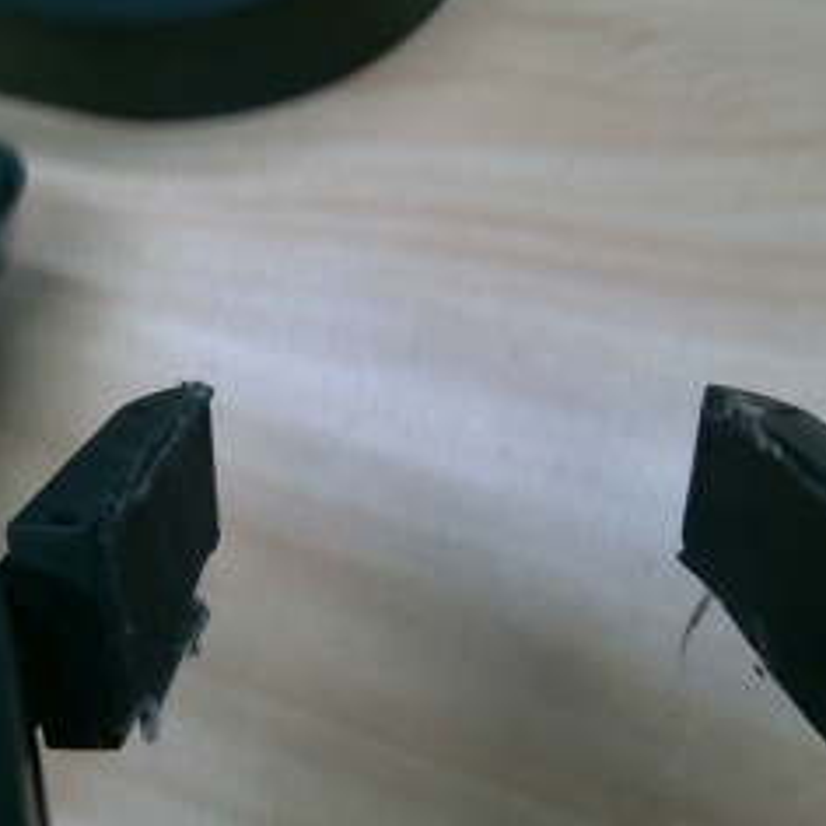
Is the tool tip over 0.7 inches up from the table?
yep
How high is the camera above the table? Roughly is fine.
The camera is 5 inches above the table.
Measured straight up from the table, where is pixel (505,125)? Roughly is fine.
Pixel (505,125) is 0 inches above the table.
